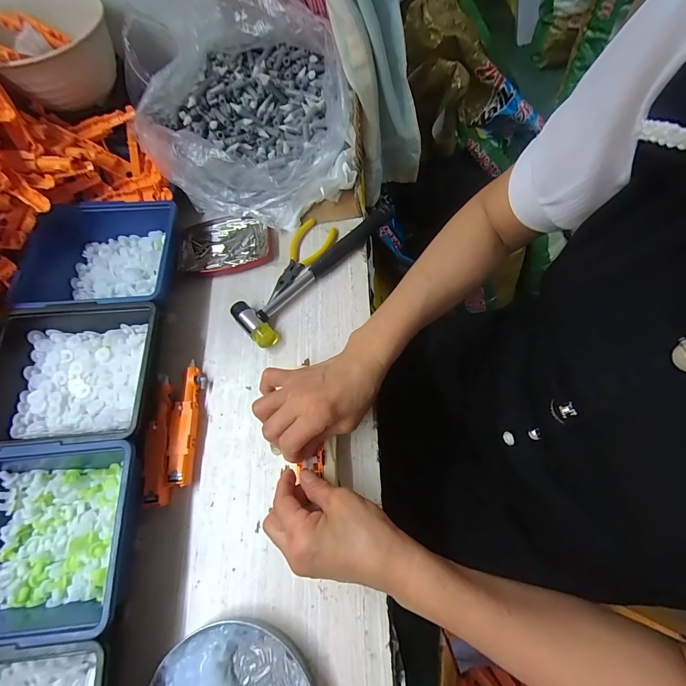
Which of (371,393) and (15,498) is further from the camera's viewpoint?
(15,498)

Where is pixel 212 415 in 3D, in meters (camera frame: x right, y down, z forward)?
(-0.141, 0.078, 0.372)

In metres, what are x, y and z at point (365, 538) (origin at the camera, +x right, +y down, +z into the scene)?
(0.015, 0.131, 0.232)

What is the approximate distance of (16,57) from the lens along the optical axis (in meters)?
0.39

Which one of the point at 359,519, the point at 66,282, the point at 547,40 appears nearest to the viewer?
the point at 359,519

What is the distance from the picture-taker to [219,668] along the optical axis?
0.28 m

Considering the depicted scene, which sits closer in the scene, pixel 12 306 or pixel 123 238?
pixel 12 306

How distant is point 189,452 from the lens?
1.131 ft

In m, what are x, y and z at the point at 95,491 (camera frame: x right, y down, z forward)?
(-0.240, 0.144, 0.334)

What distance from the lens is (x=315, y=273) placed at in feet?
1.34

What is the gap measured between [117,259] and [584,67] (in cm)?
163.0

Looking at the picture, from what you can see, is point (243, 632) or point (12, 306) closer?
point (243, 632)

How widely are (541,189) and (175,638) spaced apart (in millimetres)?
484

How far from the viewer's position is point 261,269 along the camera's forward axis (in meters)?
0.44

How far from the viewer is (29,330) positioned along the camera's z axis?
380 millimetres

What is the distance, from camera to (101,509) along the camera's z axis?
1.051 ft

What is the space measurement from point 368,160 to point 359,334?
0.29 metres

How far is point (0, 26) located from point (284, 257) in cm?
46.3

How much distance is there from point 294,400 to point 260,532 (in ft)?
0.46

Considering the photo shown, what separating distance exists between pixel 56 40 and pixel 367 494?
68.1cm

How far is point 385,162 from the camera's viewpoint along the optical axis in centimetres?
55.8

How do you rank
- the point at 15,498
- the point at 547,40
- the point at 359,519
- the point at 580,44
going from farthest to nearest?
the point at 547,40
the point at 580,44
the point at 15,498
the point at 359,519

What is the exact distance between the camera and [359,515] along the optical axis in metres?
0.24
